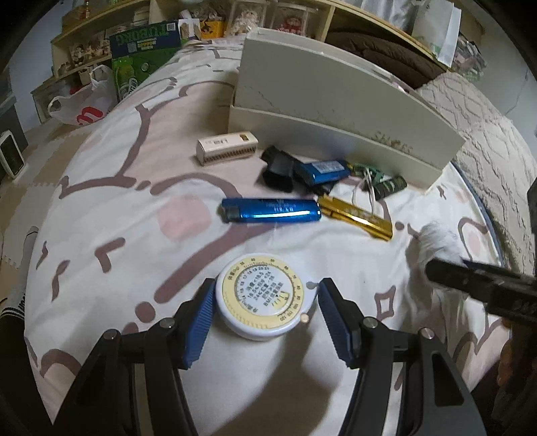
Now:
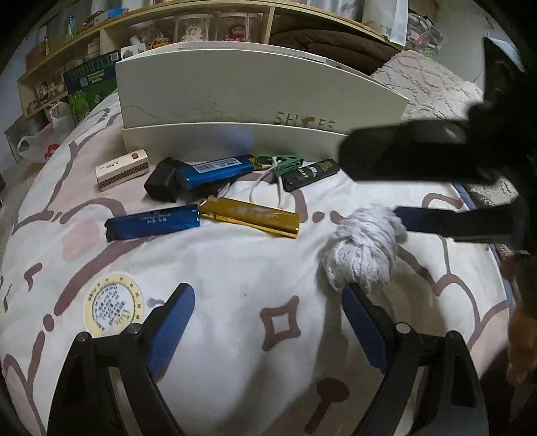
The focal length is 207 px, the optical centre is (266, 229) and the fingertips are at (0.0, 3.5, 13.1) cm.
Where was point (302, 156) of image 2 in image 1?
[383, 170]
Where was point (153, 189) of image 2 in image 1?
[272, 177]
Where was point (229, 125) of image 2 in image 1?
[339, 133]
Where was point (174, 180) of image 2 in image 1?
[294, 173]
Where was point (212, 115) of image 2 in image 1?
[326, 119]
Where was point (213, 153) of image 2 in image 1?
[314, 152]
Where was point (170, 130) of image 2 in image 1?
[284, 122]
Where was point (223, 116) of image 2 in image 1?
[336, 122]
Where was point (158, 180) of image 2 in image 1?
[281, 170]
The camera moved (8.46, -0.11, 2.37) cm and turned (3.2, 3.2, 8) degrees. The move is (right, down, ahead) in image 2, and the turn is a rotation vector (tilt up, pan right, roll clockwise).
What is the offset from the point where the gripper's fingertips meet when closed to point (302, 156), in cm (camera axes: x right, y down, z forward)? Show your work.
In image 1: (383, 170)
Lens distortion: too large to triangulate
Depth ≈ 21.4 cm
Right of the camera ≈ 3.9 cm
Down from the camera ≈ -8.1 cm
Offset = (right, down, depth) - fingertips = (3.9, -8.1, 21.4) - (0.0, 3.5, 13.1) = (3.9, -11.6, 8.3) cm
Between the fingers? no
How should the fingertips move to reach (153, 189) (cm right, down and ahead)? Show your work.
In image 1: (272, 177)
Lens distortion: too large to triangulate
Depth ≈ 15.1 cm
Right of the camera ≈ -9.4 cm
Down from the camera ≈ -3.3 cm
Offset = (right, down, depth) - fingertips = (-9.4, -3.3, 15.1) - (0.0, 3.5, 13.1) = (-9.4, -6.8, 2.0) cm
Between the fingers? no
